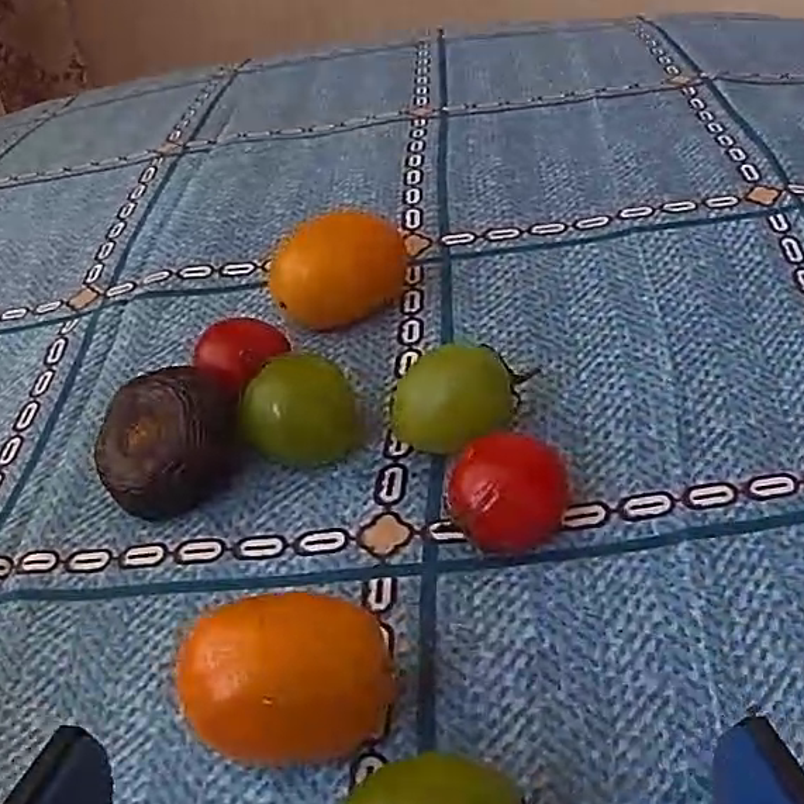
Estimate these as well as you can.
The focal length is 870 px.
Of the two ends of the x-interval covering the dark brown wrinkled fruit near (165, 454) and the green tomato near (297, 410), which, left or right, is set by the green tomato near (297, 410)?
Right

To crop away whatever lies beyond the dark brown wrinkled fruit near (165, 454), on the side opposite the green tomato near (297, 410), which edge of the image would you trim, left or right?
Left

